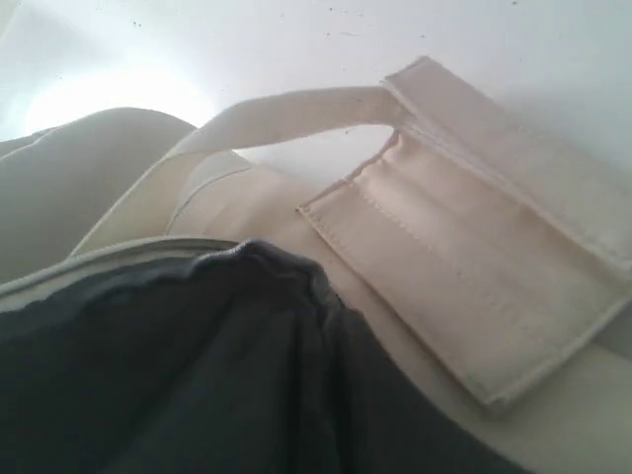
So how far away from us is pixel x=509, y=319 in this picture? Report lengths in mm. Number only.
132
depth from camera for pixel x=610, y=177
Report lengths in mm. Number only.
140
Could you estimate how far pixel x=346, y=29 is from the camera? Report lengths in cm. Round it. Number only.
27
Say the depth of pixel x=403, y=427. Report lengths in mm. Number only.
71
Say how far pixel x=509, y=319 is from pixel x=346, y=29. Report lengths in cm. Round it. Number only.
19
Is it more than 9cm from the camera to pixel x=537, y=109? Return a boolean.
true
